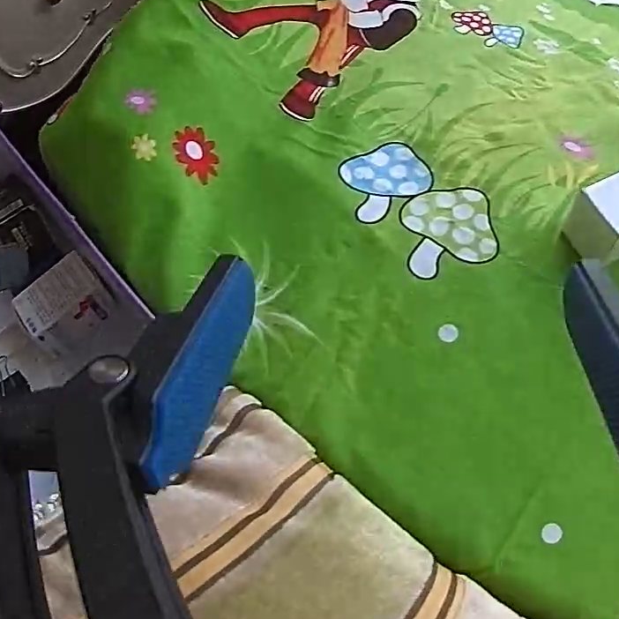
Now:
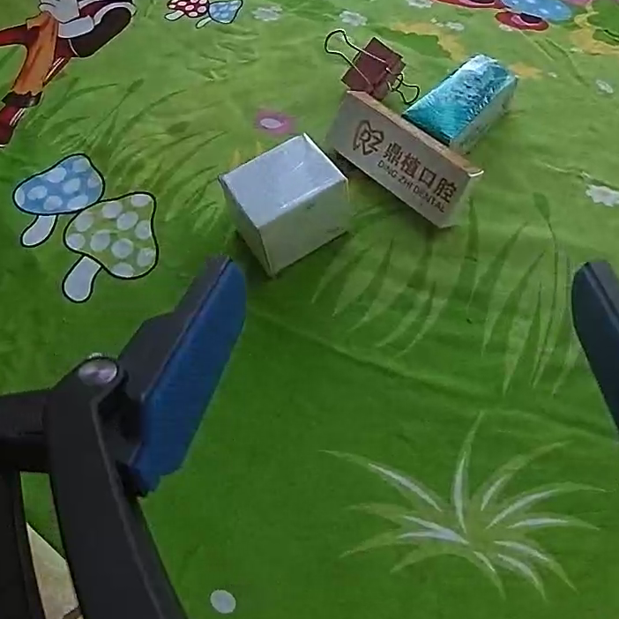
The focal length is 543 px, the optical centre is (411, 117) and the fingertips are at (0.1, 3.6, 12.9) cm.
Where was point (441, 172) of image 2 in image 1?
out of view
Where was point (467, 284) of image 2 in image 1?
out of view
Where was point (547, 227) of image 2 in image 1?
out of view
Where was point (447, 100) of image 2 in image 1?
out of view
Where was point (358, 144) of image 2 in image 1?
out of view
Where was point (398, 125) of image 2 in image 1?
out of view
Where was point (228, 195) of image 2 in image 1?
[582, 204]
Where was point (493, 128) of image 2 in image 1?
out of view
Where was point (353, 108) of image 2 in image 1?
out of view
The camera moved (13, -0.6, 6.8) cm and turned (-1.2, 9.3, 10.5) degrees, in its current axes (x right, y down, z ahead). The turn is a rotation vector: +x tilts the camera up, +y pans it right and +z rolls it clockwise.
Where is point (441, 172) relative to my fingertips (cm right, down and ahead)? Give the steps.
In image 1: out of view, so can't triangulate
Estimated depth ~ 24.5 cm
Right of the camera = (x - centre x) * depth / focal length = (441 - 411) * 24.5 / 543 = 1.4 cm
Down from the camera = (y - centre y) * depth / focal length = (172 - 117) * 24.5 / 543 = 2.5 cm
Offset = (right, down, depth) - fingertips = (1.4, 2.5, 24.5) - (0.1, 3.6, 12.9) = (1.3, -1.1, 11.6) cm
Between the fingers? no
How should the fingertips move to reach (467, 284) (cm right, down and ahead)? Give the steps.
In image 1: out of view, so can't triangulate
Estimated depth ~ 23.5 cm
Right of the camera ~ 2.5 cm
Down from the camera ~ 7.5 cm
Offset = (right, down, depth) - fingertips = (2.5, 7.5, 23.5) - (0.1, 3.6, 12.9) = (2.4, 3.9, 10.6) cm
Between the fingers? no
